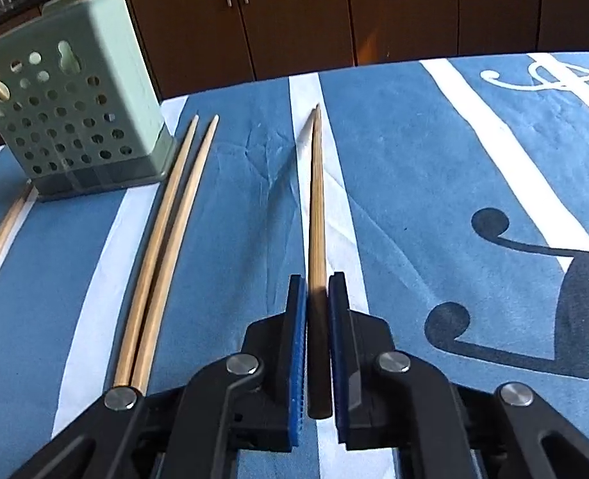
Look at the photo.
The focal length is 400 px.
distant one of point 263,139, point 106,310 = Point 263,139
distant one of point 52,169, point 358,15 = Point 358,15
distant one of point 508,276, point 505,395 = Point 508,276
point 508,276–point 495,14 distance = 148 cm
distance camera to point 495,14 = 118 cm
